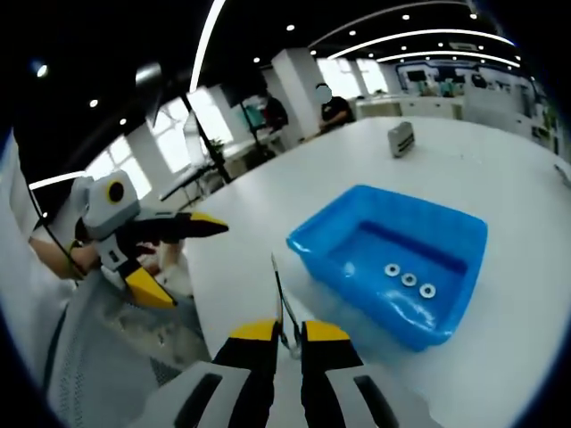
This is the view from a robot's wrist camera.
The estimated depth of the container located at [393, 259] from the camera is 17.8 centimeters.
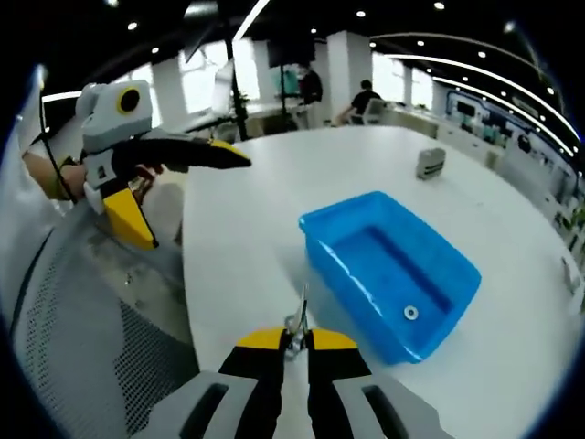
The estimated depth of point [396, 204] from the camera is 20.4 centimeters.
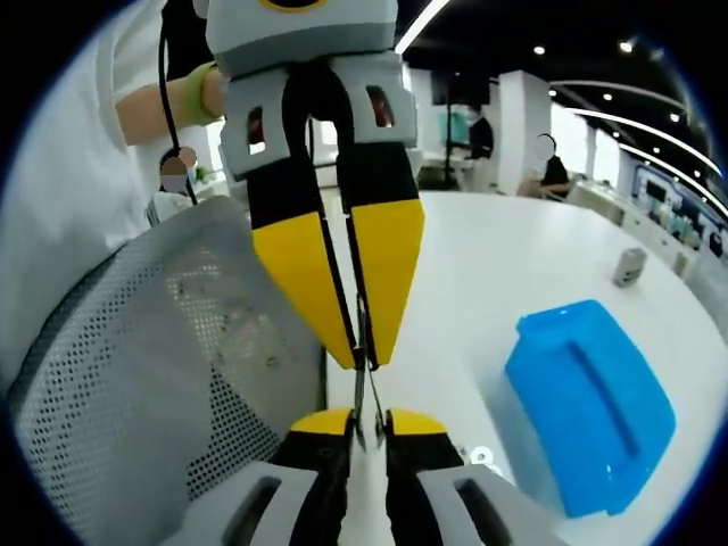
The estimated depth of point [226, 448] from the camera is 11.8 centimeters.
